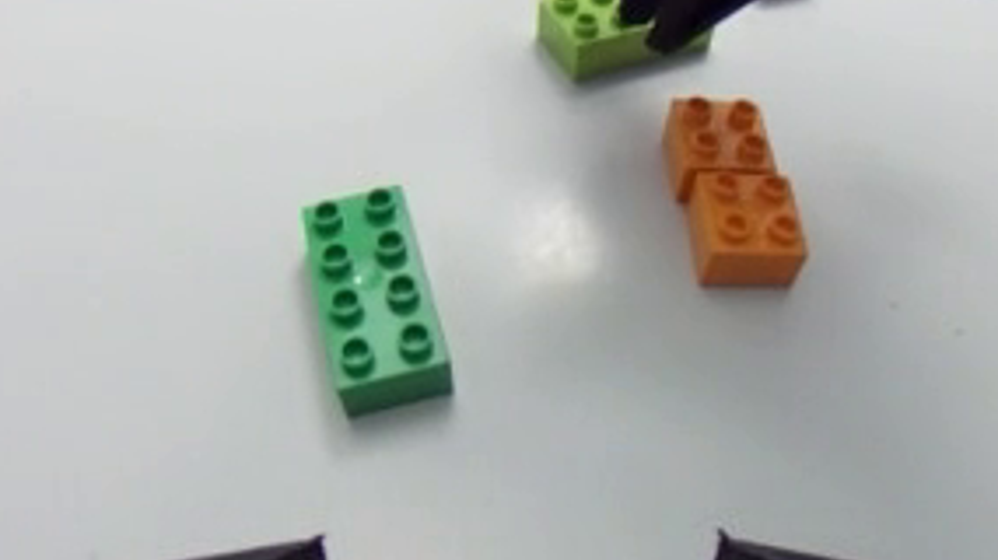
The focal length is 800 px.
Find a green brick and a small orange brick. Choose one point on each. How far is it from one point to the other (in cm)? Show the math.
Green brick: pixel (376, 316), depth ≈ 21.5 cm
Small orange brick: pixel (747, 239), depth ≈ 22.9 cm
Gap across the image ≈ 11.0 cm
Depth gap = 22.9 − 21.5 = 1.4 cm
Total distance = √(gap across the image² + depth gap²) = √(11.0² + 1.4²) = 11.1 cm
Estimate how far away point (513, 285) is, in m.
0.242
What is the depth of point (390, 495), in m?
0.211
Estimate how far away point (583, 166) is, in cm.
26.5
